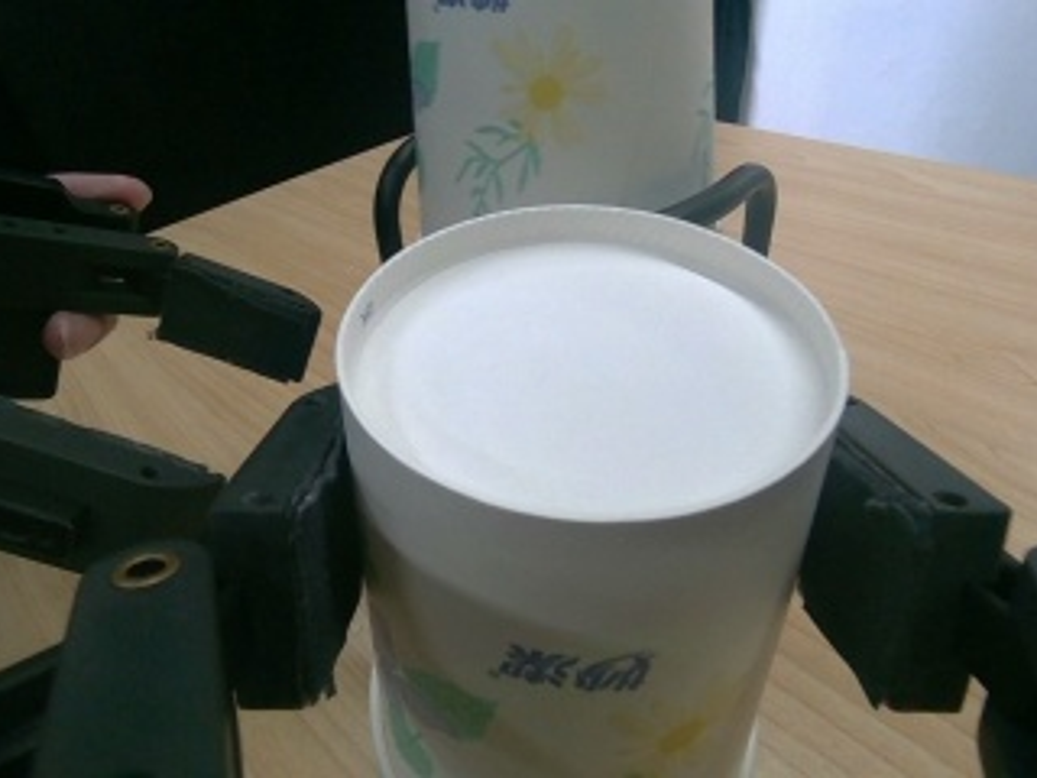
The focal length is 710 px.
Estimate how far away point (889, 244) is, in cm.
37.4
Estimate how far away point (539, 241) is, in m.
0.092
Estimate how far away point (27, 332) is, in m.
0.174
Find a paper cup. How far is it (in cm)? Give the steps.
Location: (591, 361)
Endpoints: (358, 492), (815, 492)
Size in pixels = 815 − 358 = 457 px
True size ≈ 4.6 cm
Depth = focal length × true size / size in pixels = 710 × 4.6 / 457 = 7.1 cm
